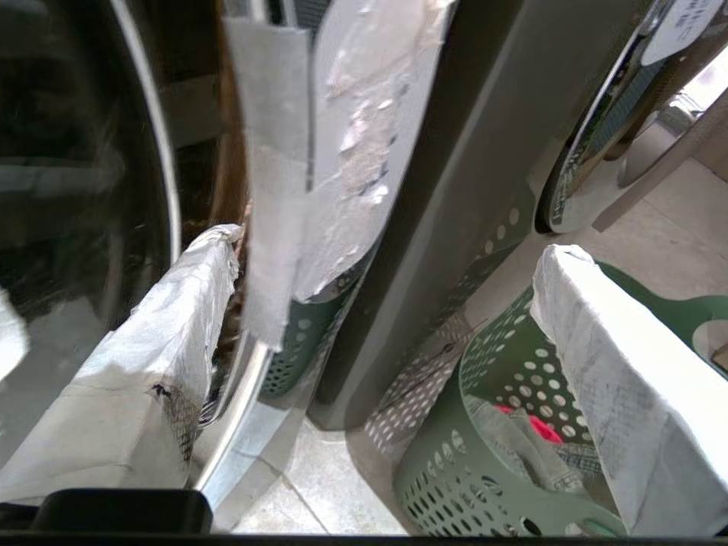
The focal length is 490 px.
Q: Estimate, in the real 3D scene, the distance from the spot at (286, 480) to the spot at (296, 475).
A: 1.4 cm
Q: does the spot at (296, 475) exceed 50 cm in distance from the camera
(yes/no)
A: Yes
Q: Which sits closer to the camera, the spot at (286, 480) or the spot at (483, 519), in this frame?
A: The spot at (483, 519)
